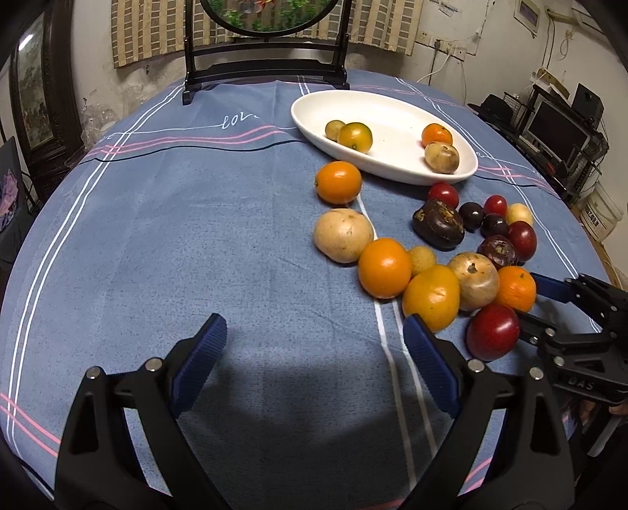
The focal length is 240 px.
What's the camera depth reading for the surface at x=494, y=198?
Around 21.0 cm
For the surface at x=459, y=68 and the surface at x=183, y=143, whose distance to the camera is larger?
The surface at x=459, y=68
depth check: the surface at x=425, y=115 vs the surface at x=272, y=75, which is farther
The surface at x=272, y=75
